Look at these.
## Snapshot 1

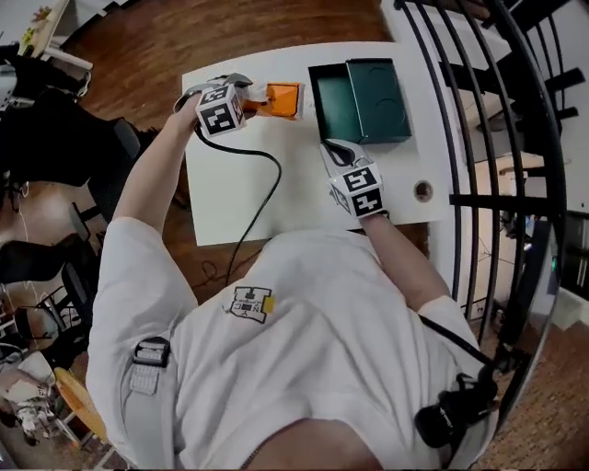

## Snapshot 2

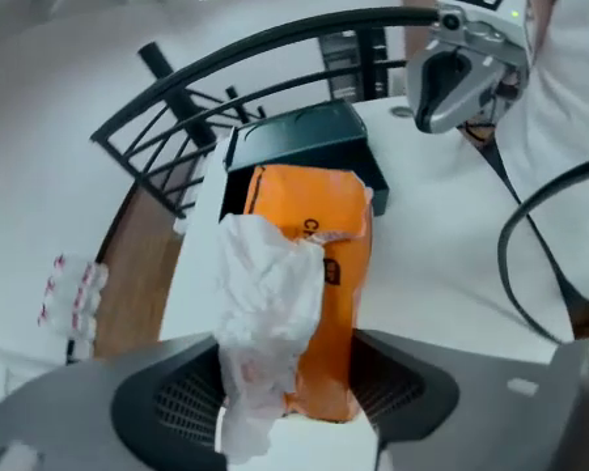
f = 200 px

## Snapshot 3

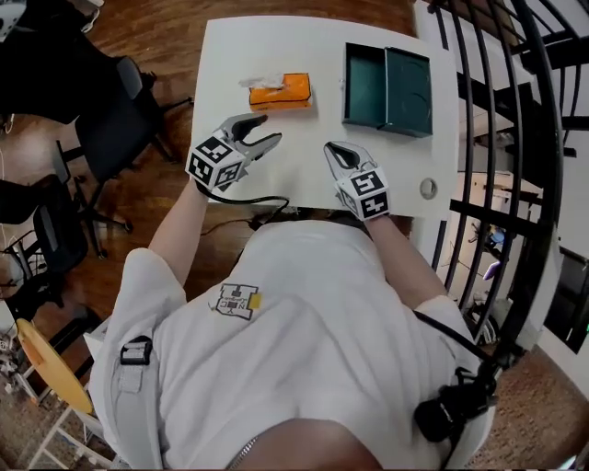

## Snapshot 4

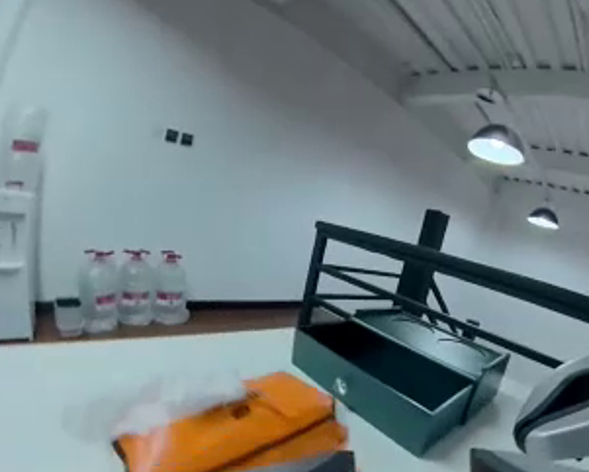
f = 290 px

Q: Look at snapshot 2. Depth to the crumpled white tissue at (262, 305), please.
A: Approx. 6.6 centimeters.
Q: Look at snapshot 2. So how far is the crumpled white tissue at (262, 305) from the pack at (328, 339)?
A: Approx. 3.3 centimeters.
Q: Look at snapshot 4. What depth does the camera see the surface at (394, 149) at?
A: Approx. 351.2 centimeters.
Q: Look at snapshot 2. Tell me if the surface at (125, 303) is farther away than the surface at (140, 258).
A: No.
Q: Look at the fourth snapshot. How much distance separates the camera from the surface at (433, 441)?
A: Approx. 23.8 centimeters.
